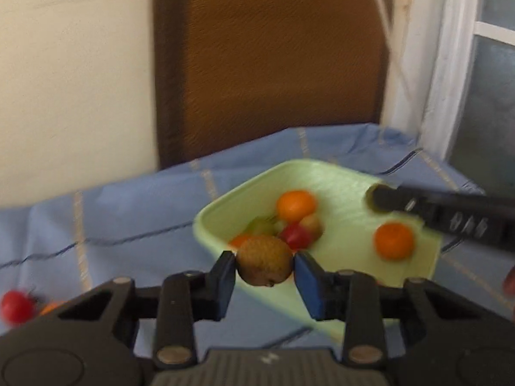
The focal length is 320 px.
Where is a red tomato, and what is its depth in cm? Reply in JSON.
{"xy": [294, 234], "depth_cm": 27.5}
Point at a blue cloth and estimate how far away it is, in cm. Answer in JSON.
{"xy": [62, 246], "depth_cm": 26.5}
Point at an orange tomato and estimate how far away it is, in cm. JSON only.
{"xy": [394, 240], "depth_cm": 26.8}
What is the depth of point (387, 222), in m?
0.285
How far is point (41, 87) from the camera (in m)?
0.282
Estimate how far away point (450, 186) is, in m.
0.417
